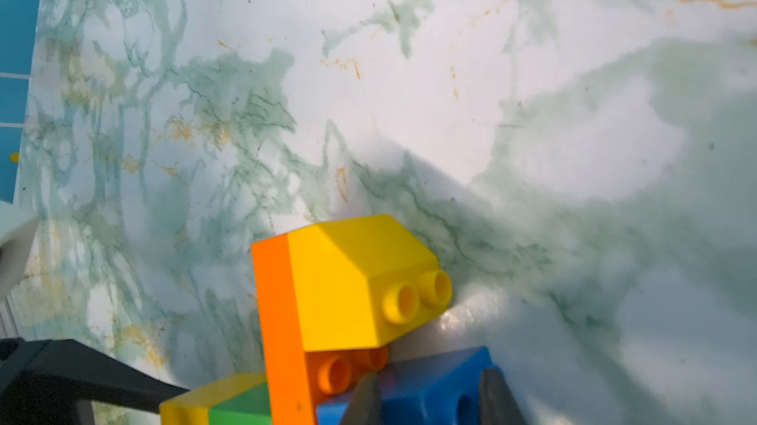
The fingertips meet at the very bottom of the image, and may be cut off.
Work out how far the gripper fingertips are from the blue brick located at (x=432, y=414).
Roughly 0.008 metres.

